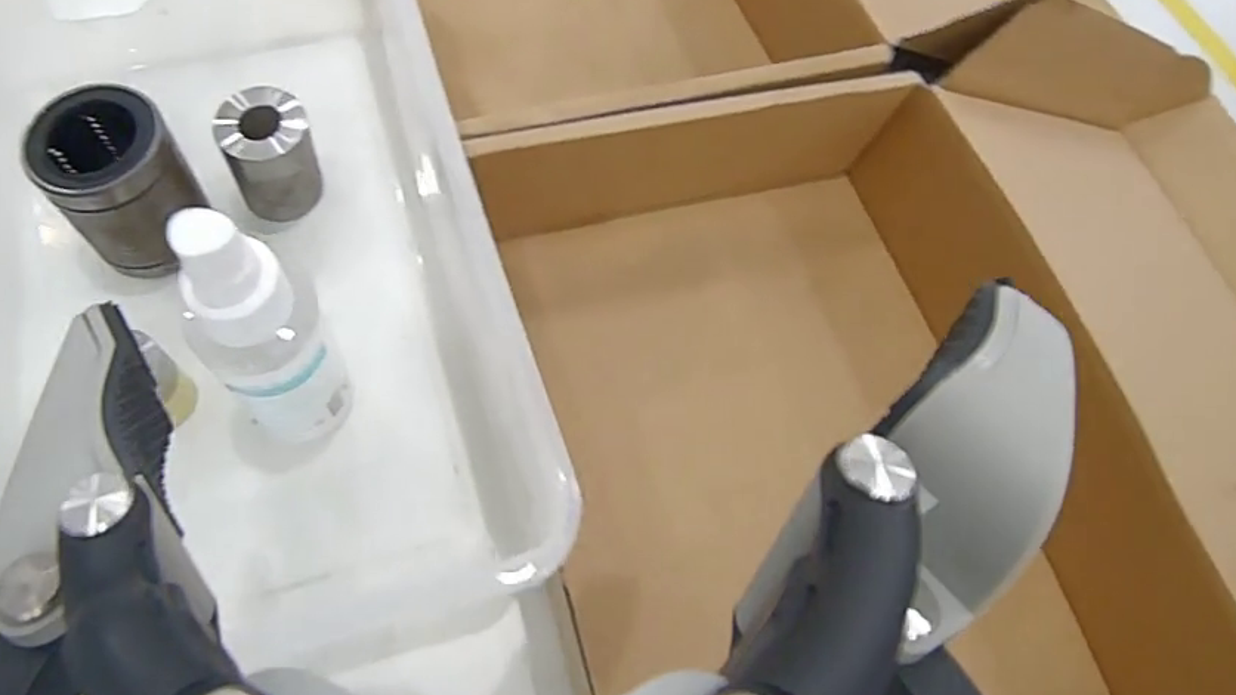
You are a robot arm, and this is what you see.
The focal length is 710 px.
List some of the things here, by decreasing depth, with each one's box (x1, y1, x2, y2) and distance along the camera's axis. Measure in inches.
1. silver metal cylinder: [213, 86, 322, 223]; 12.1 in
2. dark metal cylinder: [22, 84, 207, 277]; 11.7 in
3. white plastic bottle: [166, 208, 352, 444]; 7.7 in

